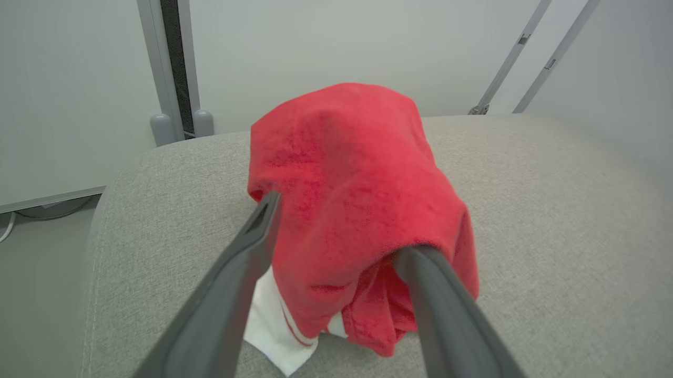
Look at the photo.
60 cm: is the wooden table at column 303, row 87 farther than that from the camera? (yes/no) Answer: can't see any wooden table
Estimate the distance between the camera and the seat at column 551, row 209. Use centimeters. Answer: 31.5
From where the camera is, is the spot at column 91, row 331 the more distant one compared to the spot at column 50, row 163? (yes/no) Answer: no
